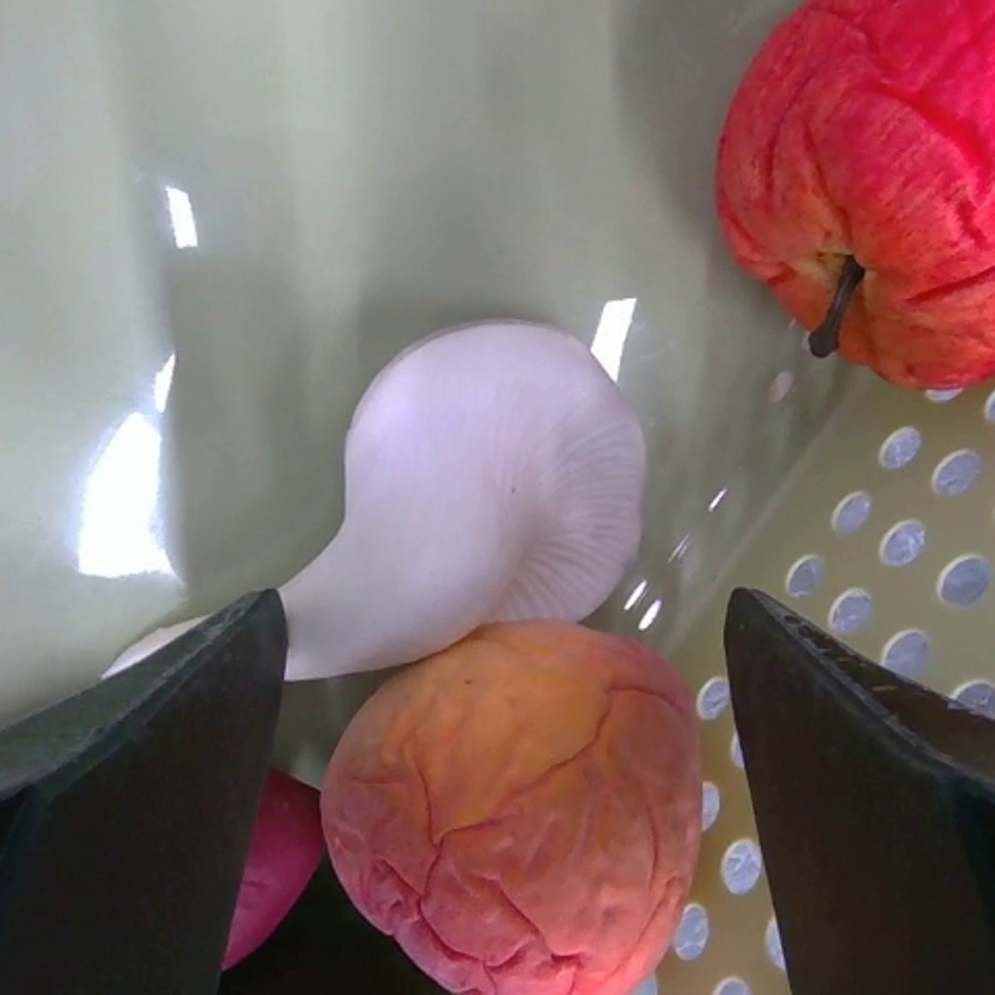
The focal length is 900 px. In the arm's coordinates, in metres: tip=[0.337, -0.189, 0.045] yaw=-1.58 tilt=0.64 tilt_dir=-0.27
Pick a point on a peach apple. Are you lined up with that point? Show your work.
Peach apple: pixel (517, 811)
Going straight down, the gripper lands at: (506, 612)
Gap right in the image ~ -0.004 m
Gap up in the image ~ -0.021 m
Image right, in the arm's axes = (cos(yaw), sin(yaw)) = (cos(-1.58), sin(-1.58)) = (-0.009, -1.000)
Image up, in the arm's axes = (-sin(yaw), cos(yaw)) = (1.000, -0.009)
Move = gap right * image right + gap up * image up = -0.004 * (-0.009, -1.000) + (-0.021) * (1.000, -0.009) = (-0.021, 0.004) m
New position = tip + move = (0.337, -0.189) + (-0.021, 0.004) = (0.316, -0.185) m
Length of the move = sqrt((-0.021)**2 + 0.004**2) = 0.021 m
Lined up (within 0.02 m)? 0.021 >= 0.02, so no
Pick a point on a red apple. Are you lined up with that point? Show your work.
Red apple: pixel (973, 166)
Going straight down, the gripper lands at: (506, 612)
Gap right in the image ~ 0.050 m
Gap up in the image ~ 0.067 m
Image right, in the arm's axes = (cos(yaw), sin(yaw)) = (cos(-1.58), sin(-1.58)) = (-0.009, -1.000)
Image up, in the arm's axes = (-sin(yaw), cos(yaw)) = (1.000, -0.009)
Move = gap right * image right + gap up * image up = 0.050 * (-0.009, -1.000) + 0.067 * (1.000, -0.009) = (0.067, -0.051) m
New position = tip + move = (0.337, -0.189) + (0.067, -0.051) = (0.404, -0.240) m
Length of the move = sqrt(0.067**2 + (-0.051)**2) = 0.084 m
Lined up (within 0.02 m)? 0.084 >= 0.02, so no
